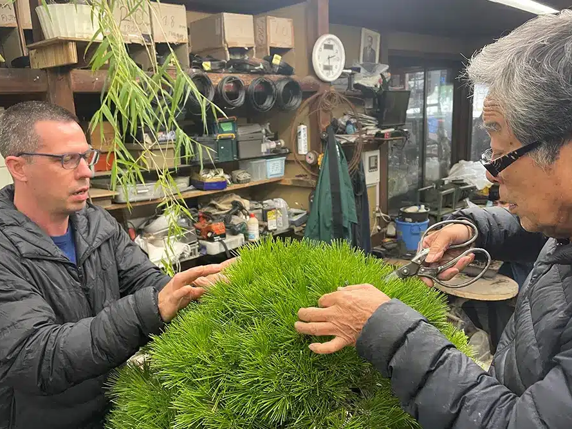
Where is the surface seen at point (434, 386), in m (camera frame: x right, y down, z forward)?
(0.24, 0.28, 0.74)

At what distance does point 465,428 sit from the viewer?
2.33 feet

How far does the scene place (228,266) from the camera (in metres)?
1.06

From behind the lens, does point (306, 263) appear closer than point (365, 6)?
Yes

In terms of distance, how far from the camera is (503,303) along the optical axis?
12.5 feet

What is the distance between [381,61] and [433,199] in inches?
71.6

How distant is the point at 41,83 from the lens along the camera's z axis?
2374 millimetres

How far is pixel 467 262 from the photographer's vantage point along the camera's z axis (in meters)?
1.18

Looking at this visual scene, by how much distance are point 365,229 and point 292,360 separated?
3.51 meters

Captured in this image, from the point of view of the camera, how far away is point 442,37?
6.64 metres

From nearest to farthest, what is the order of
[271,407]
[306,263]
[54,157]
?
[271,407] < [306,263] < [54,157]

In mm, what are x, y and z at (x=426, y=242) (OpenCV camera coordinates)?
(385, 76, 1256)

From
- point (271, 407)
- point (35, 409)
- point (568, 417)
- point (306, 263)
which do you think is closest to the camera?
point (568, 417)

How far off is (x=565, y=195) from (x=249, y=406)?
652 mm

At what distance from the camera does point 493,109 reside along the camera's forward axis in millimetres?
844

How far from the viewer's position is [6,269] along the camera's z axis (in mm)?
1196

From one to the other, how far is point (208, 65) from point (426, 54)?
4.20 meters

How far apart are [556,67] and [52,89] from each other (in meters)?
2.39

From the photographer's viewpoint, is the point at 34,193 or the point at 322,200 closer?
the point at 34,193

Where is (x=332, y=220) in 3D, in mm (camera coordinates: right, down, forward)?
(378, 53, 3725)

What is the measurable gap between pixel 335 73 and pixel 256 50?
0.75 metres

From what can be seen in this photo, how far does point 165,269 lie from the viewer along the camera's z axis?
169 centimetres

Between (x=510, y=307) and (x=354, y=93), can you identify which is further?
(x=354, y=93)
